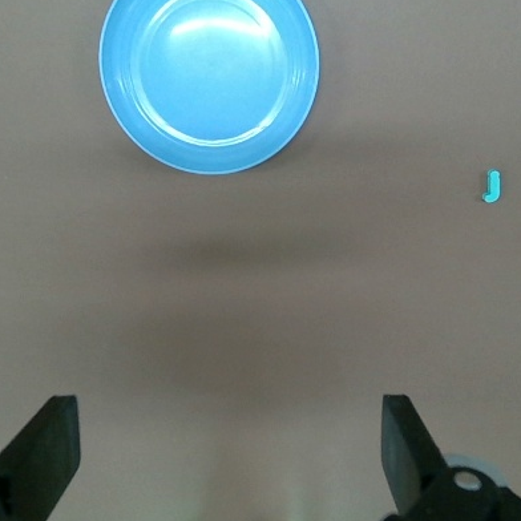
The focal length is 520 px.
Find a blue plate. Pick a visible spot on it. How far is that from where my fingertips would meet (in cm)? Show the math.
Where the fingertips would meet: pixel (232, 406), depth ≈ 16.4 cm
Blue plate: pixel (209, 59), depth ≈ 48.1 cm
Forward = object depth - fingertip depth = 48.1 - 16.4 = 31.7 cm
Right of the fingertips ≈ -4.1 cm
Down from the fingertips ≈ -20.5 cm
Total distance = √(forward² + right² + down²) = √(31.7² + (-4.1)² + (-20.5)²) = 38.0 cm
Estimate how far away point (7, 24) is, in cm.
47.2
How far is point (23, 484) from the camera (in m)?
0.117
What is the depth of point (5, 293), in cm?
55.2
